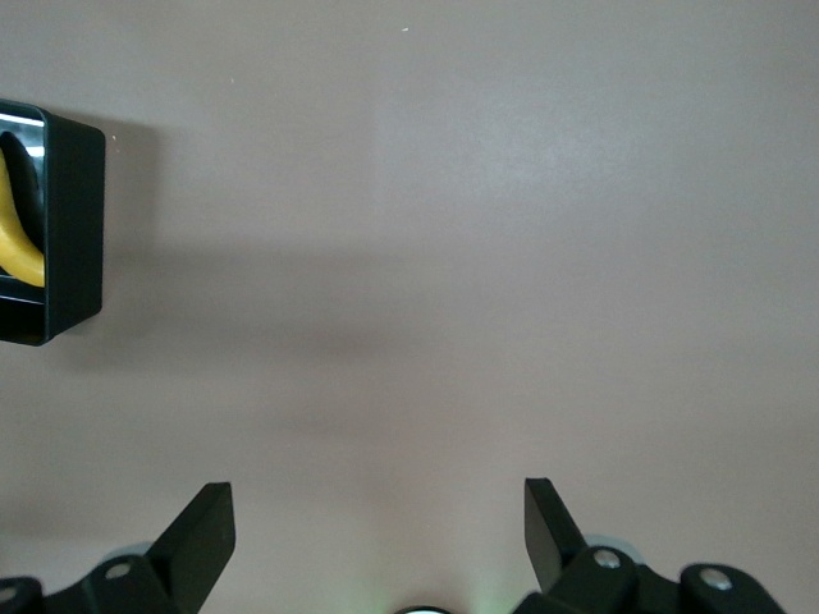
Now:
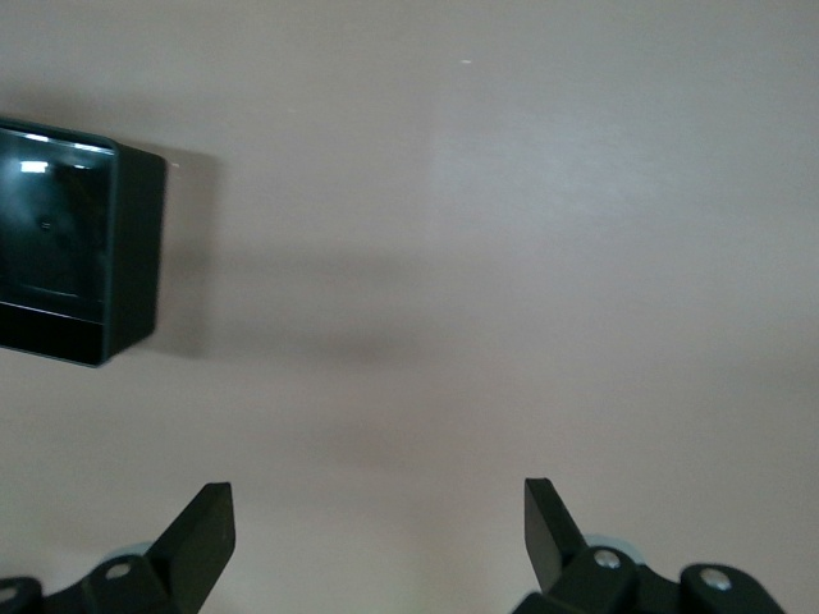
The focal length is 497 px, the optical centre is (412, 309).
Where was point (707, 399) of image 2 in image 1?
[647, 358]
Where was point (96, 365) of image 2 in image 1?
[37, 344]
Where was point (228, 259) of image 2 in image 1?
[174, 234]
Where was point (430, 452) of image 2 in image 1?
[386, 420]
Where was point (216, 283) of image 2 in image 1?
[163, 260]
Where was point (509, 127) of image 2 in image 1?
[453, 96]
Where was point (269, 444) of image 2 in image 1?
[225, 421]
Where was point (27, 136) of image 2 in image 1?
out of view
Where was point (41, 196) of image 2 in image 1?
out of view
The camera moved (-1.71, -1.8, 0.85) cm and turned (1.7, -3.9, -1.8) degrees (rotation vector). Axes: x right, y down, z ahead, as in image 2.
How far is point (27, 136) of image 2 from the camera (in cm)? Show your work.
Match in image 1: out of view, so can't triangulate
Depth ~ 57.5 cm
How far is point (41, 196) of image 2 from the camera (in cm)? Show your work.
Match in image 1: out of view, so can't triangulate
Depth ~ 59.0 cm
